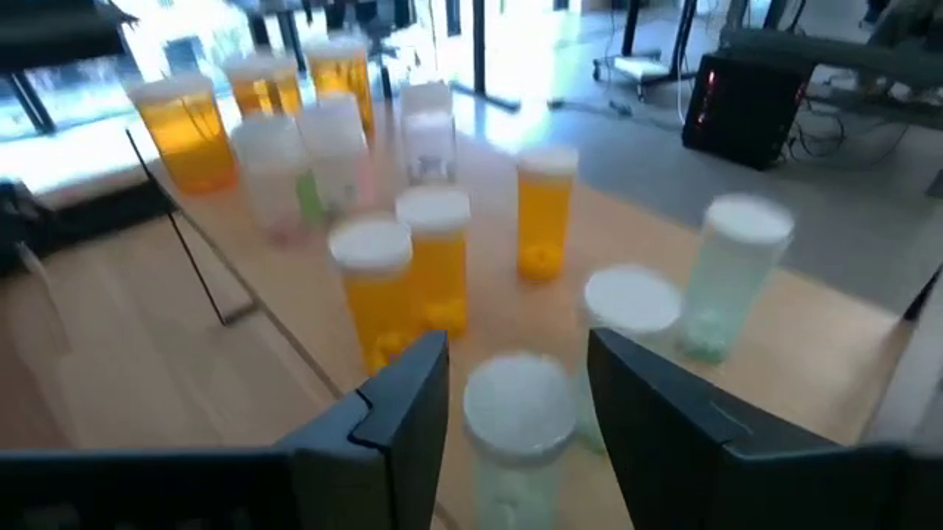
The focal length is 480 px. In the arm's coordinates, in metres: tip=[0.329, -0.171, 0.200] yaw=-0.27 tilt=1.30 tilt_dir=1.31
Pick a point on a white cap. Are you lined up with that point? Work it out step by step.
White cap: at (519, 407)
Spot straight below the gripper: (527, 358)
Gap right in the picture: about -0.003 m
Gap up in the picture: about -0.013 m
Picture right, in the arm's axes = (cos(yaw), sin(yaw)) = (cos(-0.27), sin(-0.27)) = (0.964, -0.267)
Picture up, in the arm's axes = (-sin(yaw), cos(yaw)) = (0.267, 0.964)
Move = gap right * picture right + gap up * picture up = -0.003 * (0.964, -0.267) + (-0.013) * (0.267, 0.964) = (-0.006, -0.012) m
Goal = tip + move = (0.329, -0.171) + (-0.006, -0.012) = (0.323, -0.183) m
Distance to move = sqrt((-0.006)^2 + (-0.012)^2) = 0.013 m
Lined up (within 0.02 m)? 0.013 < 0.02, so yes
